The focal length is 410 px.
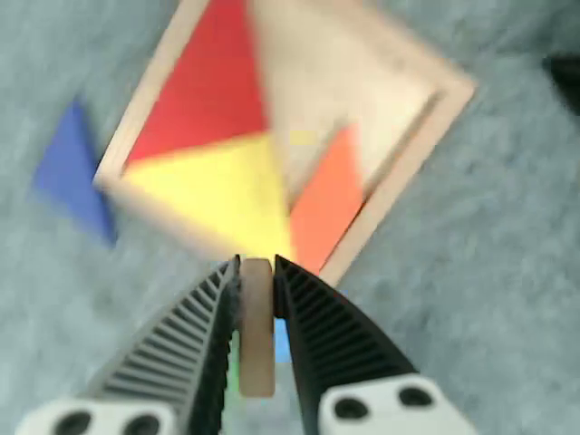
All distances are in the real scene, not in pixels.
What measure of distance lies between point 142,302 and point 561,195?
0.199 metres

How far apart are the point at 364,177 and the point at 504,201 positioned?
0.200ft

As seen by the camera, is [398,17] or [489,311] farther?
[489,311]

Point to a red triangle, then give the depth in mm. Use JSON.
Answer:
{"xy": [205, 91], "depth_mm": 169}

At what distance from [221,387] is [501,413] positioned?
0.172 meters

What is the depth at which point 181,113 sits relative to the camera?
0.564 feet

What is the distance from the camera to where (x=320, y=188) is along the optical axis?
0.174m

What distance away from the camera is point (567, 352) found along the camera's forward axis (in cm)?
19.2

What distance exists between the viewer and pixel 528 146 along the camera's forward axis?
0.561 feet

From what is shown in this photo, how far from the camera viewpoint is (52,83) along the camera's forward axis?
0.180 metres

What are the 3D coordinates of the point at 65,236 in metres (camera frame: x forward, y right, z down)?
(0.203, -0.106, 0.012)

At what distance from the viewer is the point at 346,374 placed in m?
0.082

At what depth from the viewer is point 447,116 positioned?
0.528 feet

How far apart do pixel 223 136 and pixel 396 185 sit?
0.075m

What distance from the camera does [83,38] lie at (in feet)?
0.570

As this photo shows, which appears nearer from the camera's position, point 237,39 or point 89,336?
point 237,39

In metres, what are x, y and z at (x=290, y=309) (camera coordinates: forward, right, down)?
(0.104, 0.002, 0.024)

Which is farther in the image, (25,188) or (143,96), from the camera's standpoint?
(25,188)
